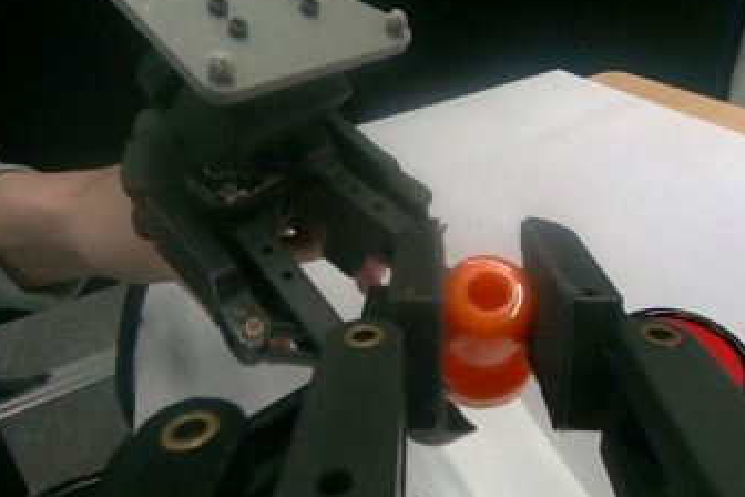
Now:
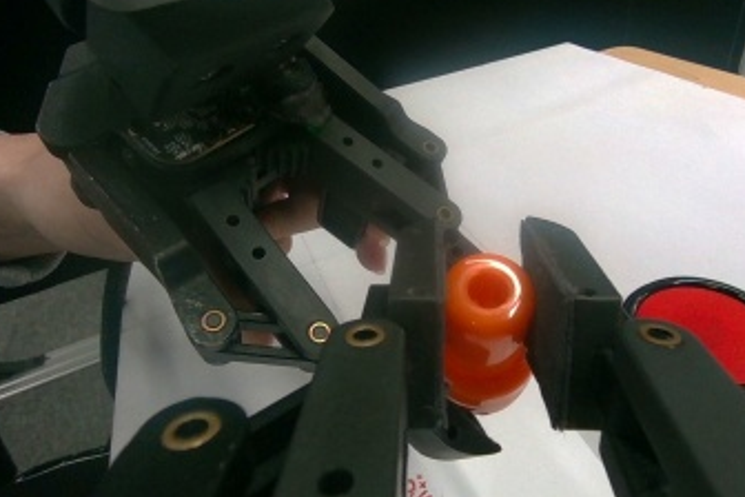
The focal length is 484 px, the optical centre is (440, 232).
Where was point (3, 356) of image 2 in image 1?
[7, 373]
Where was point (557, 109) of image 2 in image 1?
[546, 138]
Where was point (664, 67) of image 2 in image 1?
[650, 94]
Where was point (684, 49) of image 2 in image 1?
[676, 67]
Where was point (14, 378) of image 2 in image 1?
[18, 396]
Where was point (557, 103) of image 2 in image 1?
[546, 131]
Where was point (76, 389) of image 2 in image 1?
[79, 407]
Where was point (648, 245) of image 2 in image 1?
[628, 274]
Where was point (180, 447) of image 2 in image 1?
on the gripper
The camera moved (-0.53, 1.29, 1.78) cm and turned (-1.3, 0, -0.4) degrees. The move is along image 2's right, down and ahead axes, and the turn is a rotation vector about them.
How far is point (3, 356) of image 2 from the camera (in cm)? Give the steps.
Match in image 1: (7, 373)
Lens distortion: small
Corrected for the turn = (7, 373) rotated by (1.3, 0, 0.4) degrees = (9, 358)
Parallax in x = 9 - 3 = 6 px, too small to triangulate
Estimated depth ≈ 113.3 cm
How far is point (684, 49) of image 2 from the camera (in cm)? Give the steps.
Match in image 1: (676, 67)
Lens distortion: small
Corrected for the turn = (676, 67) rotated by (1.3, 0, 0.4) degrees = (679, 56)
Parallax in y = 56 - 49 = 7 px, too small to triangulate
Estimated depth ≈ 122.0 cm
